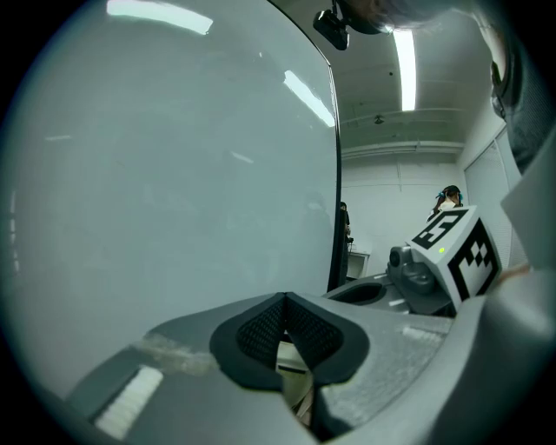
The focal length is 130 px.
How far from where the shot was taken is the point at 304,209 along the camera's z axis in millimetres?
221

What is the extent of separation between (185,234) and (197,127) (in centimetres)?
10.5

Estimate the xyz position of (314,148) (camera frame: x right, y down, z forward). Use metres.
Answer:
(0.068, -0.150, 0.235)

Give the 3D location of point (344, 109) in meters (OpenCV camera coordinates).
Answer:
(1.353, -2.391, 2.072)

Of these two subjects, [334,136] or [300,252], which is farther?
[334,136]

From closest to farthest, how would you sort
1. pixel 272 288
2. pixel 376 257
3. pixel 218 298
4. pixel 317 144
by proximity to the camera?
pixel 218 298 < pixel 272 288 < pixel 317 144 < pixel 376 257

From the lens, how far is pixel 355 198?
271.9 centimetres

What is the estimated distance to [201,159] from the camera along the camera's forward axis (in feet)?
0.35

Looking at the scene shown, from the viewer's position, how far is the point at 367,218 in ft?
8.20

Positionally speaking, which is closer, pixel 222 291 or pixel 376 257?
pixel 222 291

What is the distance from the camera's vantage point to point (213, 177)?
0.386 feet

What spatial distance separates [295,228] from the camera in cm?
20.8

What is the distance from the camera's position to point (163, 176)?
0.281ft

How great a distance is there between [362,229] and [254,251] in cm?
296.1

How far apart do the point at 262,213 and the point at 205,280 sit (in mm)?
99

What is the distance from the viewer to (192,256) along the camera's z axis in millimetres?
105

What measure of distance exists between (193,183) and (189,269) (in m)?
0.08

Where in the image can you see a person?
(447, 200)

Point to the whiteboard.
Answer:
[174, 173]
